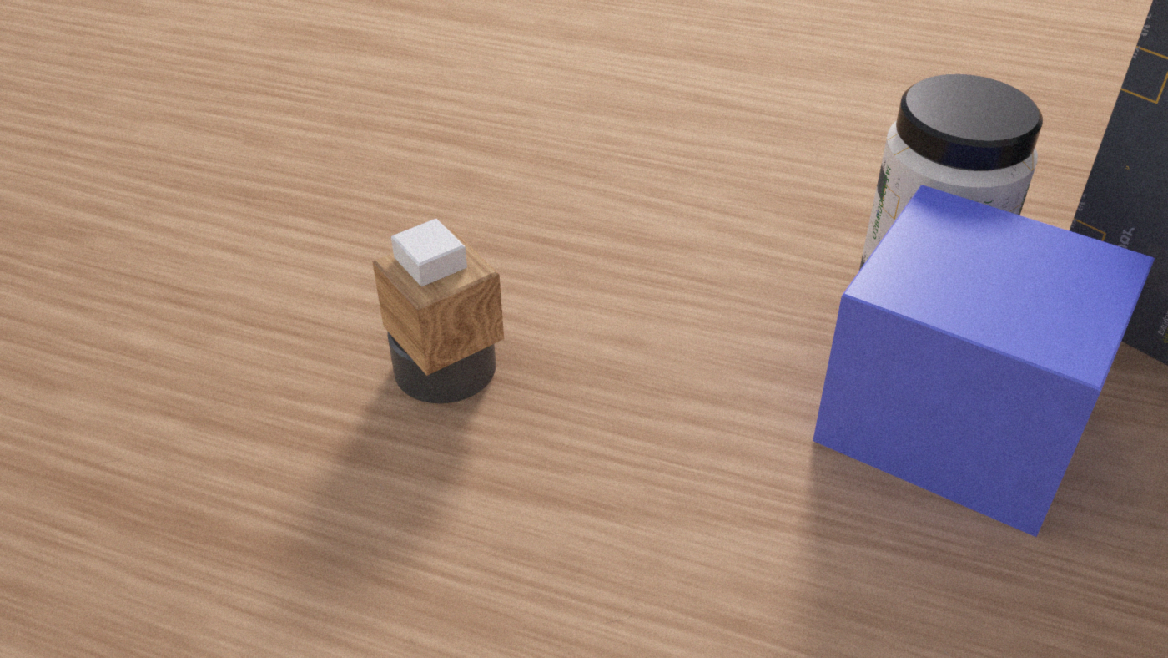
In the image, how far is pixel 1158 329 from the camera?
0.49 m

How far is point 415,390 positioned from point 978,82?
284 mm

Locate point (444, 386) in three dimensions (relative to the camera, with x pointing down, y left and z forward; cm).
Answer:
(2.5, 6.1, 47.4)

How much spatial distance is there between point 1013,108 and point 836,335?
13.8 centimetres

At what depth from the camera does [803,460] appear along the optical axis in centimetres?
45.7

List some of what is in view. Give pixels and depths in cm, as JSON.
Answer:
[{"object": "box", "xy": [976, 353], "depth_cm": 39.1}]

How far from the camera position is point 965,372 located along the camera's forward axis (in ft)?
1.31

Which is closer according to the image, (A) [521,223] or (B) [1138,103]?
(B) [1138,103]

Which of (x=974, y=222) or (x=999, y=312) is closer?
(x=999, y=312)

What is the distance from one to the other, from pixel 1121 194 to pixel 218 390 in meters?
0.41

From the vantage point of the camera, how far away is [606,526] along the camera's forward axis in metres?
0.43

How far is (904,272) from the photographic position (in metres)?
0.42

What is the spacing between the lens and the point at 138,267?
55.6 centimetres

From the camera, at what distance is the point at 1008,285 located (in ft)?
1.35

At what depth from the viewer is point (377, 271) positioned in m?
0.45

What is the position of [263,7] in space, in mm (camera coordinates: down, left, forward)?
(-229, 229, 775)

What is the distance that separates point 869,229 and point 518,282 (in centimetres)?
17.2

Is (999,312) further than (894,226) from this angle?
No
